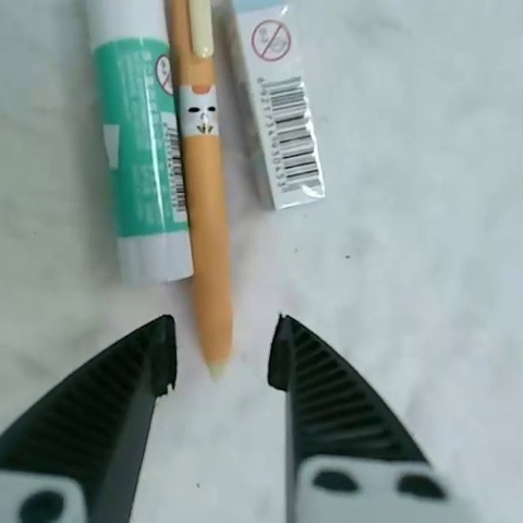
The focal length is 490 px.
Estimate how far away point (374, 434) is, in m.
0.09
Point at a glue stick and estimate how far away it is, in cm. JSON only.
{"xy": [144, 142], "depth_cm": 14.1}
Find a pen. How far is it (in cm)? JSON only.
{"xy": [208, 217], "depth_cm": 15.0}
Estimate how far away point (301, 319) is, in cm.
16.4
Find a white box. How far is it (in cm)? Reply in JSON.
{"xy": [280, 109], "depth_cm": 14.7}
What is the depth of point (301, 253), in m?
0.16
